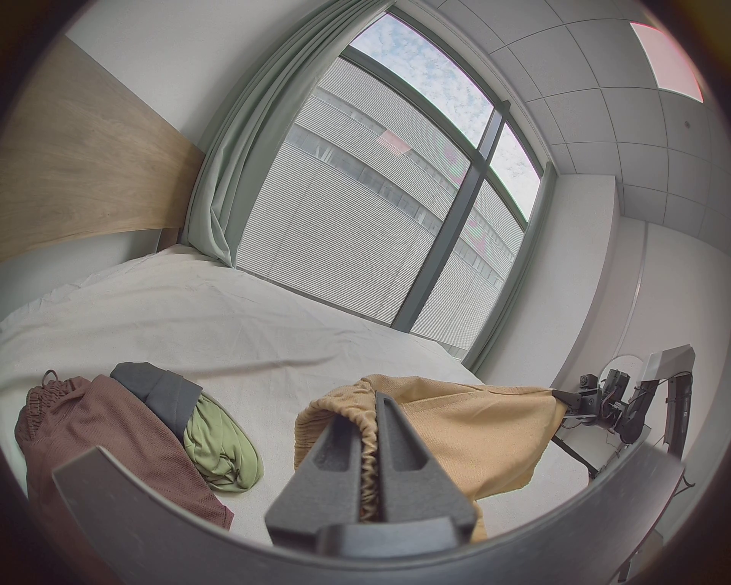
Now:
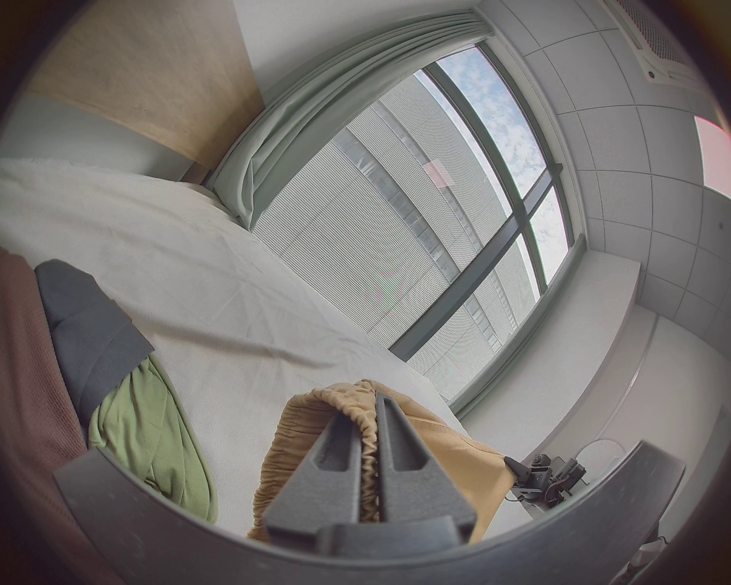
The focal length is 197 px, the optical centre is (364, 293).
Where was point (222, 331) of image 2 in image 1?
[239, 361]
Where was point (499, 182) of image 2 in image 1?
[450, 137]
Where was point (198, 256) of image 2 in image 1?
[202, 312]
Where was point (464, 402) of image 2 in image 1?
[480, 347]
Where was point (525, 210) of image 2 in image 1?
[482, 156]
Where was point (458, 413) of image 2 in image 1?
[476, 361]
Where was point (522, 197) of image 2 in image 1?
[476, 145]
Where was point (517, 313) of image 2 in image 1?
[505, 254]
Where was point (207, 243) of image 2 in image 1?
[204, 298]
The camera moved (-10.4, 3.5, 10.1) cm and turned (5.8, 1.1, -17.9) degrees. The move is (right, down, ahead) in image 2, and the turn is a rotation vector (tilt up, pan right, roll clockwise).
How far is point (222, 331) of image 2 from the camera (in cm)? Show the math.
Match in image 1: (239, 361)
Lens distortion: too large to triangulate
Estimated depth ≈ 26.9 cm
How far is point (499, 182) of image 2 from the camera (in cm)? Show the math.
Match in image 1: (450, 137)
Lens distortion: too large to triangulate
Estimated depth ≈ 130.2 cm
